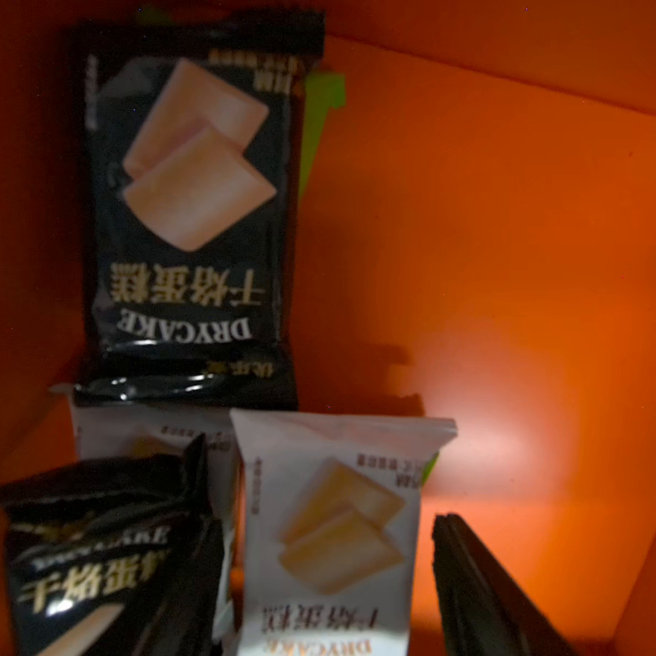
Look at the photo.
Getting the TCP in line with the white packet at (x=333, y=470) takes 0.00 m to the right and 0.02 m up.
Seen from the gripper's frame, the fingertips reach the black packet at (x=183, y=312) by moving 0.03 m to the left, 0.05 m up and 0.01 m forward.
